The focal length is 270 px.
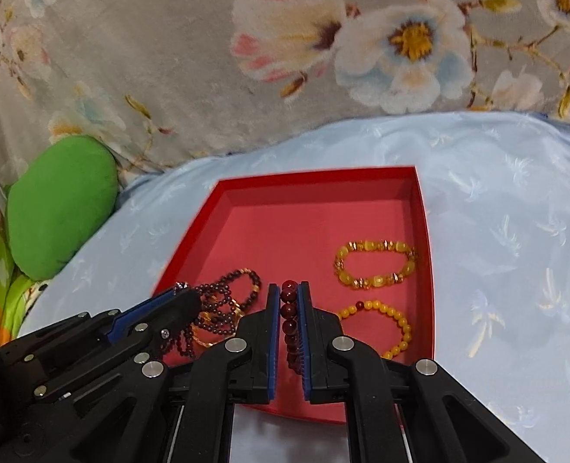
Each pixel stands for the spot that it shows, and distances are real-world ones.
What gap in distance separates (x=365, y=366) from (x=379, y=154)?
29.9 cm

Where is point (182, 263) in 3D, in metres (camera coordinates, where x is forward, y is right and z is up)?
(0.275, -0.110, -0.034)

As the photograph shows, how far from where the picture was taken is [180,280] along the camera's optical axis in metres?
0.270

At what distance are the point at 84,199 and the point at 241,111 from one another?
373 mm

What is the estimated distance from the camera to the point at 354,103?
0.393 m

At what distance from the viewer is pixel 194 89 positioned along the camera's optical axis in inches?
15.21

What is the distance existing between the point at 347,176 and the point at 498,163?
0.202m

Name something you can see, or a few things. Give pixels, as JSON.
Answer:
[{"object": "dark red bead bracelet", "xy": [289, 316]}]

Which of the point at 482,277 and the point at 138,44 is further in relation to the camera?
the point at 138,44

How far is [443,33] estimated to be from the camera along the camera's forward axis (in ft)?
0.824

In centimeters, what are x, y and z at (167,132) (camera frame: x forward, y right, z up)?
(46.6, -23.1, 19.3)

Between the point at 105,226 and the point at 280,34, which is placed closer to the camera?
the point at 280,34

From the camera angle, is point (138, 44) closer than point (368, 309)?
No

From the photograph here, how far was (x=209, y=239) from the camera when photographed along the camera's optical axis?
0.319 m

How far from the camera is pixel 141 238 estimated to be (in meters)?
0.379

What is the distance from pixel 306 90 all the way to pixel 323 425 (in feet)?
1.403

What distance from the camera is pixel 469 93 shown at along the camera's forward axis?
0.325 m

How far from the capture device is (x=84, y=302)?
1.046 feet
